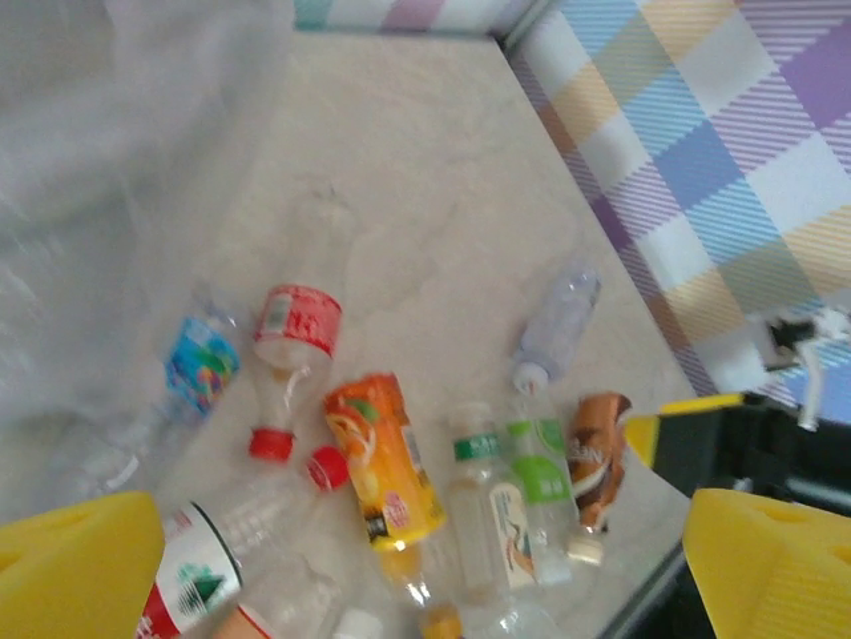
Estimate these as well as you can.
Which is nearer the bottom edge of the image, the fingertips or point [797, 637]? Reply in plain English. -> Point [797, 637] is nearer the bottom of the image than the fingertips.
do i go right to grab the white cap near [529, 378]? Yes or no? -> yes
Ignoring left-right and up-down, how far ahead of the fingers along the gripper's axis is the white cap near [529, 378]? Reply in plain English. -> The forward distance from the fingertips along the tool axis to the white cap near [529, 378] is 37.4 centimeters.
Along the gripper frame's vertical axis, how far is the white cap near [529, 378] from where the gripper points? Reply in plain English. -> The gripper's vertical error to the white cap near [529, 378], expressed in its own frame, is 20.7 centimeters down.
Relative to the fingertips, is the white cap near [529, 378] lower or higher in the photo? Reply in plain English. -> The white cap near [529, 378] is higher in the photo.
